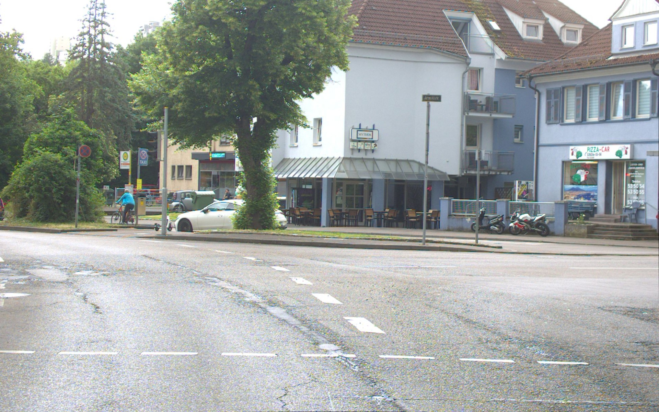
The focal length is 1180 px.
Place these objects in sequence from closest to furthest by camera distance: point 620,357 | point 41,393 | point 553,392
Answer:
point 41,393
point 553,392
point 620,357

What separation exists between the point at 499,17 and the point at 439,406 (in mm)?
55846

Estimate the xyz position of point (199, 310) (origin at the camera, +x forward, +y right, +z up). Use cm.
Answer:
(1420, -154, -131)

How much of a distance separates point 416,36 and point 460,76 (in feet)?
9.66

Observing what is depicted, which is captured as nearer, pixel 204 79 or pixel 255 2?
pixel 255 2

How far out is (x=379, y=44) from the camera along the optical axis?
185 ft

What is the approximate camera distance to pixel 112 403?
26.5 ft

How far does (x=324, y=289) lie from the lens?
17.7 m

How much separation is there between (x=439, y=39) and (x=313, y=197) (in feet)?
36.3

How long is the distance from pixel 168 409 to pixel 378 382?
1.90m

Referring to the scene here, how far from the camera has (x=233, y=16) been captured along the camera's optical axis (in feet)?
109

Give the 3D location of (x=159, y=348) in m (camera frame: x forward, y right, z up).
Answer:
(10.85, -1.55, -1.34)

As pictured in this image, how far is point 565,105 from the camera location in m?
53.6

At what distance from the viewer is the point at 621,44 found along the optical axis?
171 ft

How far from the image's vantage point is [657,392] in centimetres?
919

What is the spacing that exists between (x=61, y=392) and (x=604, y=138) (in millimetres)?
45146

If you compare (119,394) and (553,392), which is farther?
(553,392)

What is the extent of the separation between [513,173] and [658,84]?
11.9 meters

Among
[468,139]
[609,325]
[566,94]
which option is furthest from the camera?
[468,139]

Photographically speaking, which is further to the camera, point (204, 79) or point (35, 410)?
point (204, 79)

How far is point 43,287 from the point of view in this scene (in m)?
17.2

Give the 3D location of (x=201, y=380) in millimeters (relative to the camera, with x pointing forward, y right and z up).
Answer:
(9028, -964, -1362)

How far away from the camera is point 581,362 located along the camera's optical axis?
426 inches
